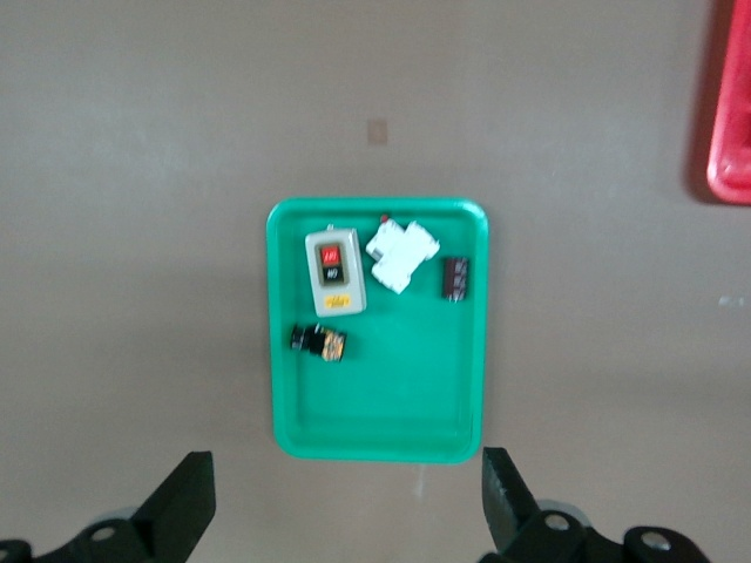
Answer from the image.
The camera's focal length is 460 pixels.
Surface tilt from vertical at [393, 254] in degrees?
85

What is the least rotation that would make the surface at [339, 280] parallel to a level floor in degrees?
2

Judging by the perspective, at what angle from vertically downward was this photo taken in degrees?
10

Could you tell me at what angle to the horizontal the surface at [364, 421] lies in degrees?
1

